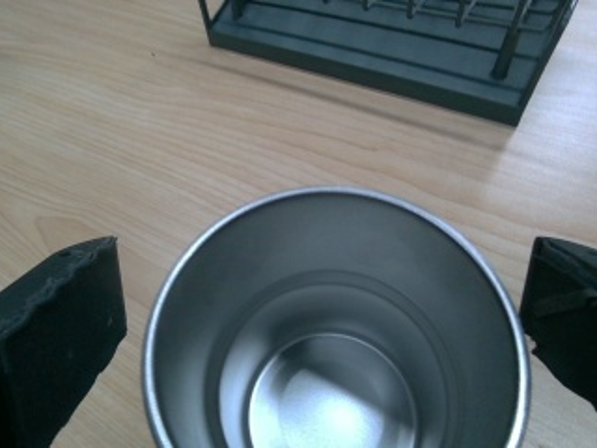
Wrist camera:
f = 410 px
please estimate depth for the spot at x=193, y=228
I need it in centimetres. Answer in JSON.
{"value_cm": 21.1}
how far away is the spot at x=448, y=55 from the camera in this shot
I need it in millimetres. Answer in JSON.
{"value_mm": 249}
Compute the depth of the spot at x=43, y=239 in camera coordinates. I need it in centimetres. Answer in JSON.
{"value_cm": 21.5}
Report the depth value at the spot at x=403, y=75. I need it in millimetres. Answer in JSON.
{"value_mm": 252}
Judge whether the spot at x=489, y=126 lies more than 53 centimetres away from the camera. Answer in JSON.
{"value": false}
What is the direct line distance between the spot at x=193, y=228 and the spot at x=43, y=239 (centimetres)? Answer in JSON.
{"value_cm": 8.3}
